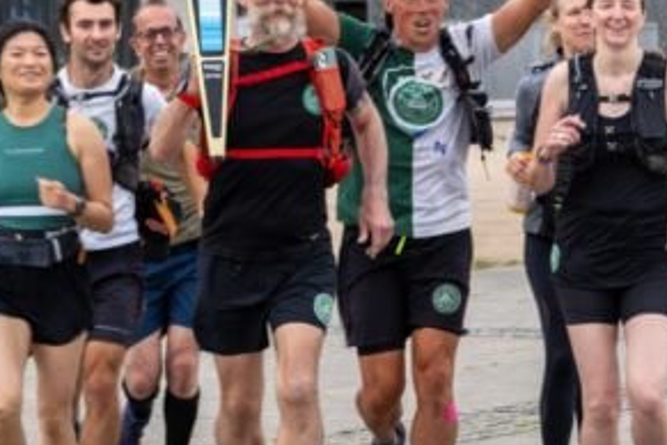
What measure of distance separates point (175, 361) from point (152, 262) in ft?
1.20

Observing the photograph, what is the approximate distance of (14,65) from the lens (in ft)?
33.4

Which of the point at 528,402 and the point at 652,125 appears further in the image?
the point at 528,402

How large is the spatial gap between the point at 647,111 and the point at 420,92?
73cm

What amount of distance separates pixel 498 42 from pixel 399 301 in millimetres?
858

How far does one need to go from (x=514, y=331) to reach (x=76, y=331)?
9.08 m

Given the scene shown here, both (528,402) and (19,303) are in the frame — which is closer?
(19,303)

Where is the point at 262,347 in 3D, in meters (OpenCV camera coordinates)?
(-0.21, 0.37, 9.79)

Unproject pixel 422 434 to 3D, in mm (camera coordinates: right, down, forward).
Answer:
(273, 648, 10221)

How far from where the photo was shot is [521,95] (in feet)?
35.6

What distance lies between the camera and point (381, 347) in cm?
1019

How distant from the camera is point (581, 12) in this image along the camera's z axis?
426 inches

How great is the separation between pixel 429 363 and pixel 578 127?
2.93 feet

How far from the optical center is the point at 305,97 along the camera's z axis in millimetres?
9584

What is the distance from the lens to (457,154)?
10.2 m

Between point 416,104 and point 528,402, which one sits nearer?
point 416,104

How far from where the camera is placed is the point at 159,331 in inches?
467

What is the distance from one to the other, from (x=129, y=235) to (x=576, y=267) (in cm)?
168

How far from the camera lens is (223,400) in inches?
387

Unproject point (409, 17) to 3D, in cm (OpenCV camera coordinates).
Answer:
(23, -62, 1014)

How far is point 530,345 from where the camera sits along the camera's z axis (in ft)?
59.9
